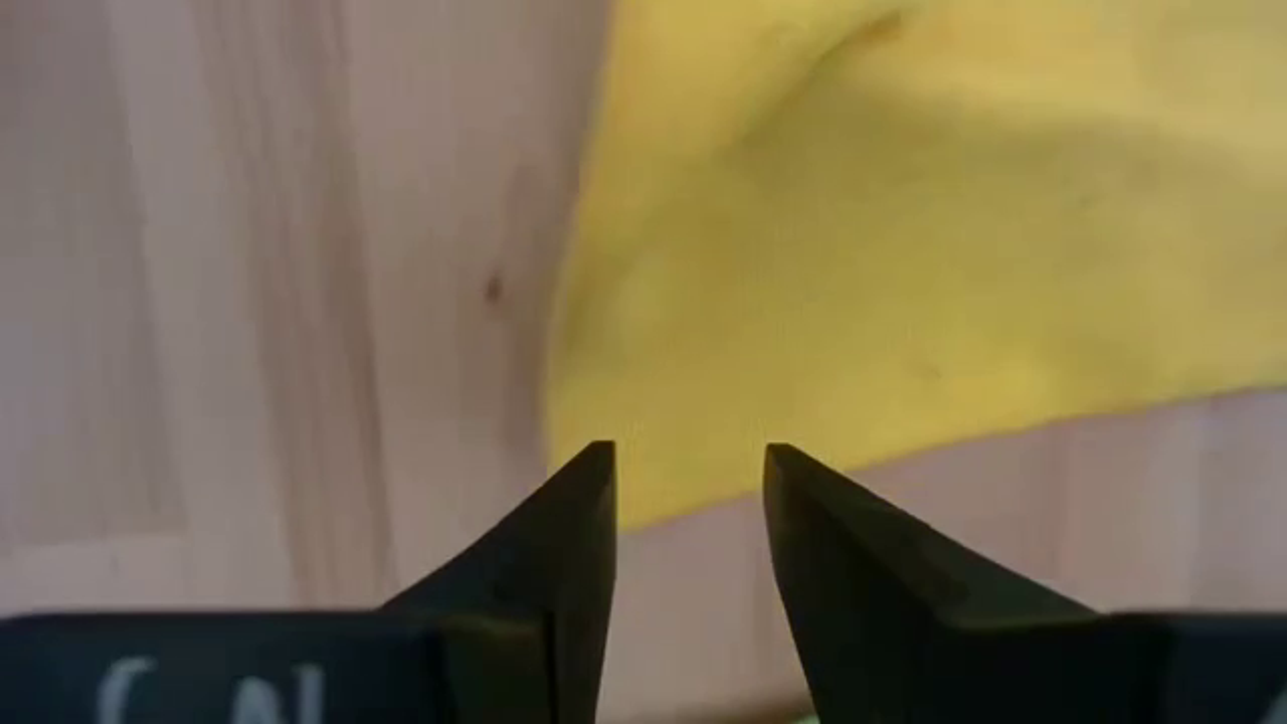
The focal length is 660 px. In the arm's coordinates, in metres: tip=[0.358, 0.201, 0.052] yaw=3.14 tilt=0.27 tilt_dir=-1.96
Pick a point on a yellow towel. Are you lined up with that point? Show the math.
Yellow towel: at (932, 242)
Going straight down, the gripper lands at: (660, 408)
Error right in the image ≈ 0.073 m
Error up in the image ≈ 0.043 m
Image right, in the arm's axes = (cos(yaw), sin(yaw)) = (cos(3.14), sin(3.14)) = (-1.000, 0.002)
Image up, in the arm's axes = (-sin(yaw), cos(yaw)) = (-0.002, -1.000)
Move = error right × image right + error up × image up = 0.073 × (-1.000, 0.002) + 0.043 × (-0.002, -1.000) = (-0.073, -0.043) m
Target = tip + move = (0.358, 0.201) + (-0.073, -0.043) = (0.285, 0.158) m
Length of the move = √((-0.073)² + (-0.043)²) = 0.085 m
Lined up (within 0.02 m)? 0.085 ≥ 0.02, so no
